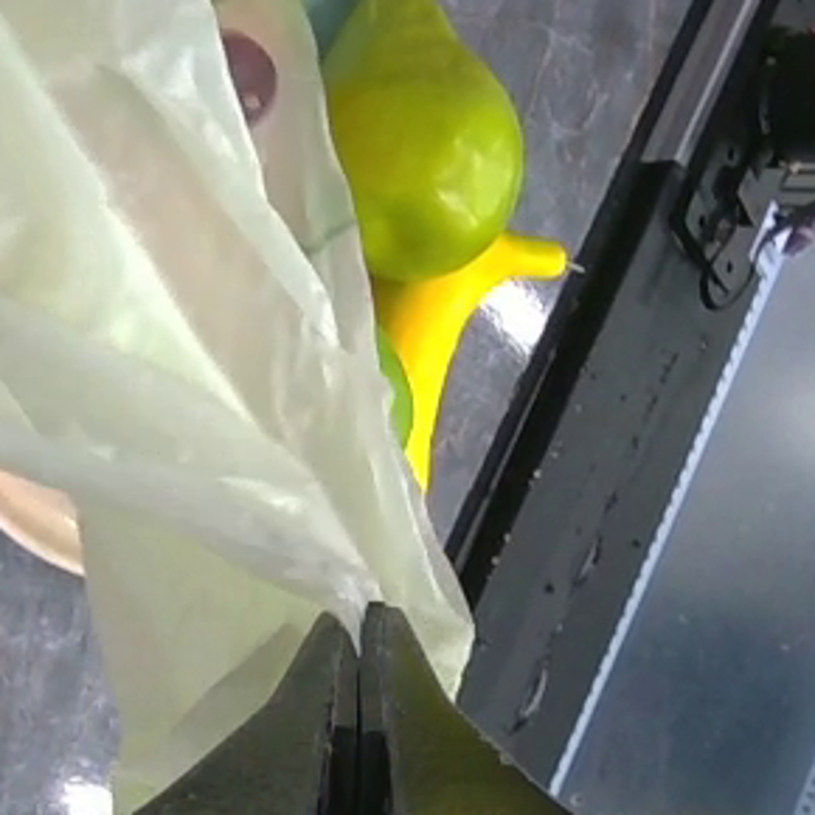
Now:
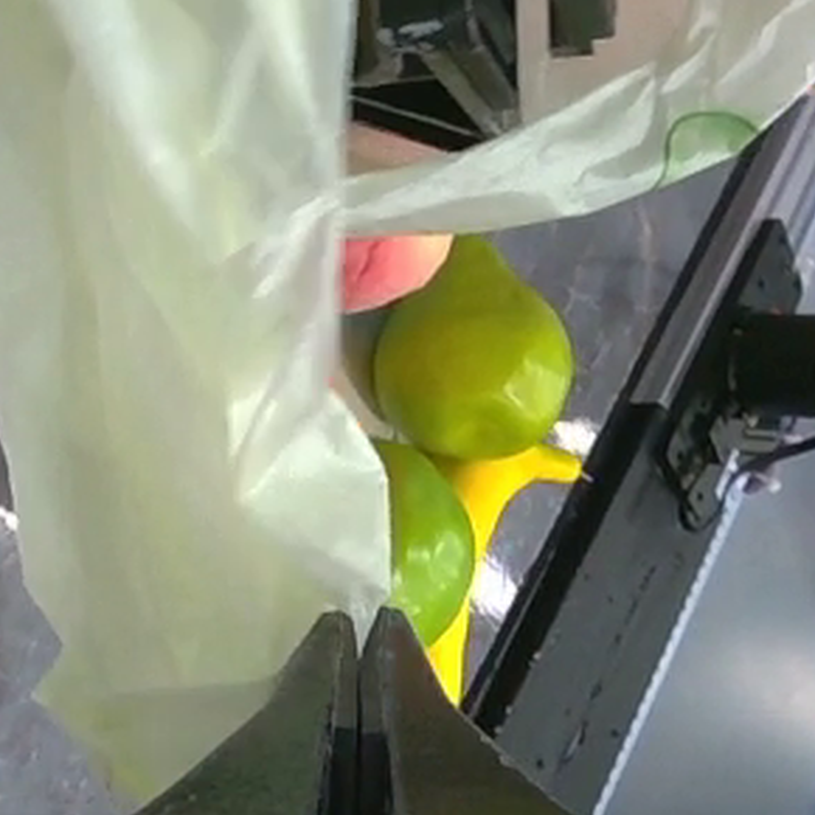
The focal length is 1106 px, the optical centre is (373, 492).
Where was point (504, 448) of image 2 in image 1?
[442, 262]
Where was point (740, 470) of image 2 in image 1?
[780, 226]
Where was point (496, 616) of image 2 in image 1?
[480, 436]
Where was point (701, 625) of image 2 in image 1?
[736, 410]
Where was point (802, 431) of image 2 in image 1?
out of view
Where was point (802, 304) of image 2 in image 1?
out of view
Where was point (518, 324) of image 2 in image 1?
[449, 95]
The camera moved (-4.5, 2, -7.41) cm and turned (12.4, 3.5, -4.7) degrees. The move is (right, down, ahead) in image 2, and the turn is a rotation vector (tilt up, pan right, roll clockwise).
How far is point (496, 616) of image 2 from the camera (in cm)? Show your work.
Same point in image 1: (480, 436)
Lens distortion: small
Without the rotation = (480, 436) rotated by (-12.4, -3.5, 4.7) degrees = (407, 683)
Parallax in x = 407 − 496 = -89 px
Pixels from centre = 407 − 373 = 34 px
Depth = (focal length × move right − pixels from centre × move ahead) ÷ parallax = (1106 × (-4.5) − 34 × (-7.41)) ÷ (-89) = (-4977 − (-251.94)) ÷ (-89) = -4725.06 ÷ (-89) = 53.1 cm
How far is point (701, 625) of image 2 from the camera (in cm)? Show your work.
Same point in image 1: (736, 410)
Lens distortion: small
Without the rotation = (736, 410) rotated by (-12.4, -3.5, 4.7) degrees = (661, 677)
Parallax in y = 677 − 625 = 52 px
Pixels from centre = 677 − 492 = 185 px
Depth = (focal length × move down − pixels from centre × move ahead) ÷ parallax = (1106 × 2 − 185 × (-7.41)) ÷ 52 = (2212 − (-1370.85)) ÷ 52 = 3582.85 ÷ 52 = 68.9 cm
